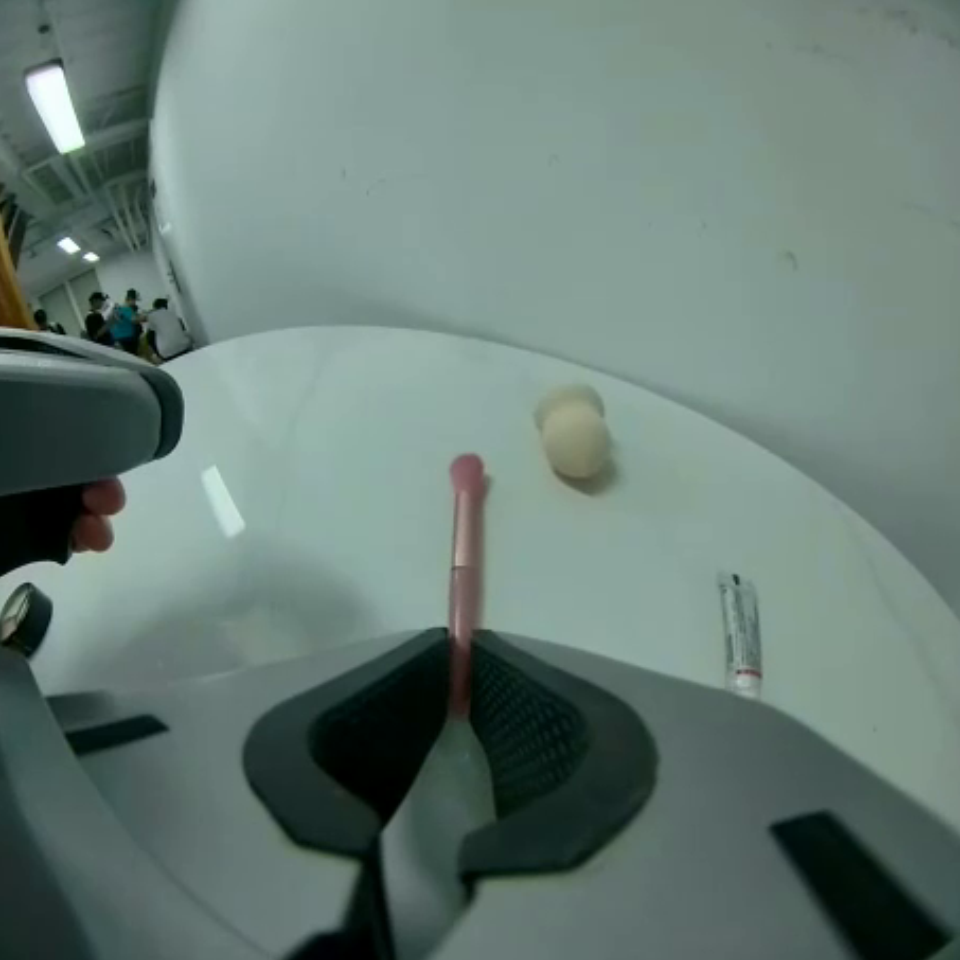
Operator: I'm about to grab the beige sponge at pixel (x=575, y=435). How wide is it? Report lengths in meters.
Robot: 0.03 m.
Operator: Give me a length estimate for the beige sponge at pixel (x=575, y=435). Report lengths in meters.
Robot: 0.05 m.
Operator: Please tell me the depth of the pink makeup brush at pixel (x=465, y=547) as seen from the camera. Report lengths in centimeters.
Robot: 15 cm.
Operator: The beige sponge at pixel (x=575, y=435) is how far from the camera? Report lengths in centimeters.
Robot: 16 cm.
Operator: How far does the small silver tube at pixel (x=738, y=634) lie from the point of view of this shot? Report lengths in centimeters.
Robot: 11 cm.
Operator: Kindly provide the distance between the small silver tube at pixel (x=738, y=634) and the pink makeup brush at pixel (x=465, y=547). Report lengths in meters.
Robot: 0.13 m.
